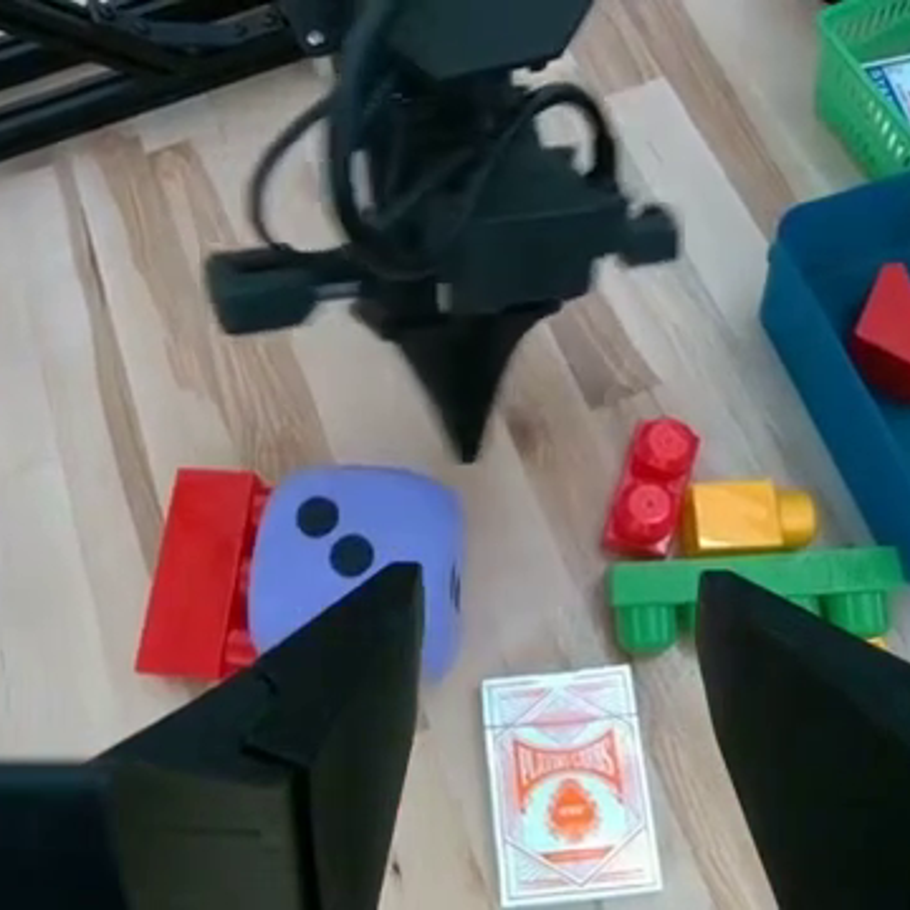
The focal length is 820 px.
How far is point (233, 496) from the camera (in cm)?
38.1
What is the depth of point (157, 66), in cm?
47.8
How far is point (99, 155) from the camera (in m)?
0.492
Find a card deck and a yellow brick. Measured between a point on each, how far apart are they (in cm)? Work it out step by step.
Card deck: pixel (575, 832), depth ~ 33.9 cm
Yellow brick: pixel (749, 516), depth ~ 36.9 cm
Offset in the image plane ~ 15.2 cm
Depth offset = 36.9 - 33.9 = 3.0 cm
Distance = sqrt(offset in the image plane**2 + depth offset**2) = sqrt(15.2**2 + 3.0**2) = 15.5 cm
